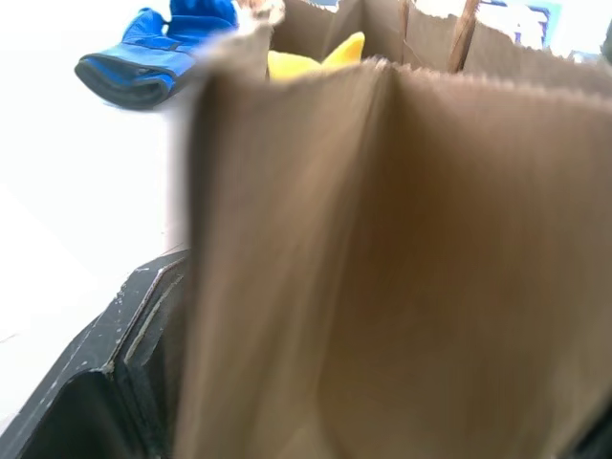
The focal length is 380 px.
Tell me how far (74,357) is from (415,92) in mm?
71

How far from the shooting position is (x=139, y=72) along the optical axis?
45.1cm

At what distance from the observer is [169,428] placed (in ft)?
0.20

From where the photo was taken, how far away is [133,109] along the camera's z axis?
0.47 m

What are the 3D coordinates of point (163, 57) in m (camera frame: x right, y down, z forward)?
(-0.178, -0.218, 0.476)

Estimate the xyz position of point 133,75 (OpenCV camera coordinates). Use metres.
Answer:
(-0.206, -0.186, 0.453)

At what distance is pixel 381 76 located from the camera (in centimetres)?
6.7

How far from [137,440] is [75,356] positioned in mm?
17

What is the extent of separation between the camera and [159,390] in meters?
0.06

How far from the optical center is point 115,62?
1.492ft

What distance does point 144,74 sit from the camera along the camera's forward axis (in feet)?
1.48

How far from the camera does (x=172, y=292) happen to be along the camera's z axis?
0.07 metres

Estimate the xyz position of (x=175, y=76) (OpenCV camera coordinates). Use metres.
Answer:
(-0.157, -0.187, 0.459)

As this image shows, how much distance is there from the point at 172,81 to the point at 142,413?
46.8 centimetres

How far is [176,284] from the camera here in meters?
0.07
